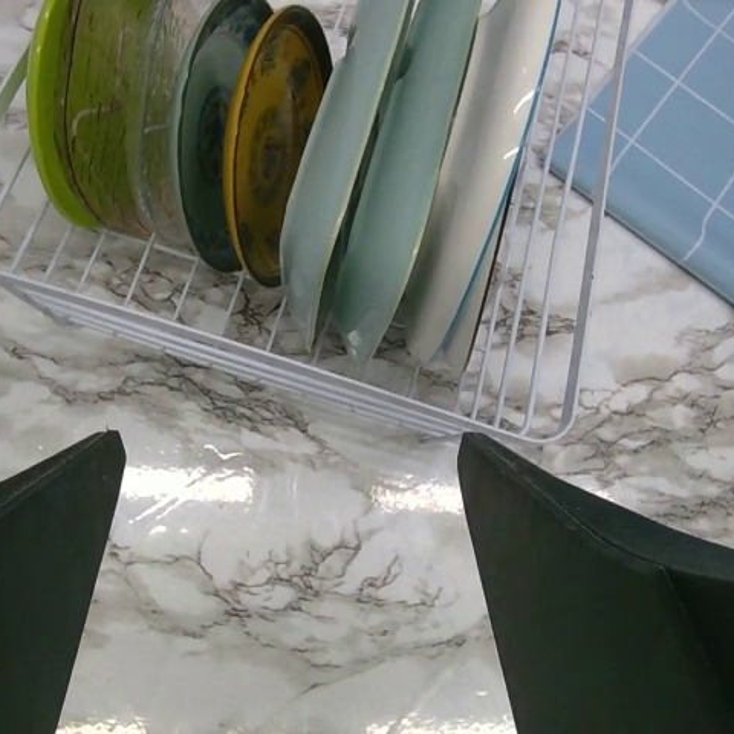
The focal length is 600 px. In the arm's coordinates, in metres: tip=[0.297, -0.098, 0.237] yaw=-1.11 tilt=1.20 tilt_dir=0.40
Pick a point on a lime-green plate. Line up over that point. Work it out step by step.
Lime-green plate: pixel (51, 54)
Spot straight below the gripper: (248, 523)
Gap right in the image: about -0.103 m
Gap up in the image: about 0.193 m
Image right, in the arm's axes = (cos(yaw), sin(yaw)) = (cos(-1.11), sin(-1.11)) = (0.445, -0.896)
Image up, in the arm's axes = (-sin(yaw), cos(yaw)) = (0.896, 0.445)
Move = gap right * image right + gap up * image up = -0.103 * (0.445, -0.896) + 0.193 * (0.896, 0.445) = (0.127, 0.178) m
New position = tip + move = (0.297, -0.098) + (0.127, 0.178) = (0.424, 0.080) m
Distance to move = sqrt(0.127^2 + 0.178^2) = 0.219 m
Lined up before the move (within 0.02 m)? 0.219 >= 0.02, so no
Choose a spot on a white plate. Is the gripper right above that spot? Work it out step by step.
White plate: pixel (509, 57)
Spot straight below the gripper: (248, 523)
Gap right in the image: about 0.080 m
Gap up in the image: about 0.150 m
Image right, in the arm's axes = (cos(yaw), sin(yaw)) = (cos(-1.11), sin(-1.11)) = (0.445, -0.896)
Image up, in the arm's axes = (-sin(yaw), cos(yaw)) = (0.896, 0.445)
Move = gap right * image right + gap up * image up = 0.080 * (0.445, -0.896) + 0.150 * (0.896, 0.445) = (0.170, -0.005) m
New position = tip + move = (0.297, -0.098) + (0.170, -0.005) = (0.467, -0.103) m
Distance to move = sqrt(0.170^2 + (-0.005)^2) = 0.170 m
Lined up (within 0.02 m)? 0.170 >= 0.02, so no
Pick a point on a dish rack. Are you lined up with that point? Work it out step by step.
Dish rack: pixel (149, 294)
Spot straight below the gripper: (248, 523)
Gap right in the image: about -0.069 m
Gap up in the image: about 0.144 m
Image right, in the arm's axes = (cos(yaw), sin(yaw)) = (cos(-1.11), sin(-1.11)) = (0.445, -0.896)
Image up, in the arm's axes = (-sin(yaw), cos(yaw)) = (0.896, 0.445)
Move = gap right * image right + gap up * image up = -0.069 * (0.445, -0.896) + 0.144 * (0.896, 0.445) = (0.098, 0.126) m
New position = tip + move = (0.297, -0.098) + (0.098, 0.126) = (0.395, 0.028) m
Distance to move = sqrt(0.098^2 + 0.126^2) = 0.160 m
Lined up (within 0.02 m)? 0.160 >= 0.02, so no
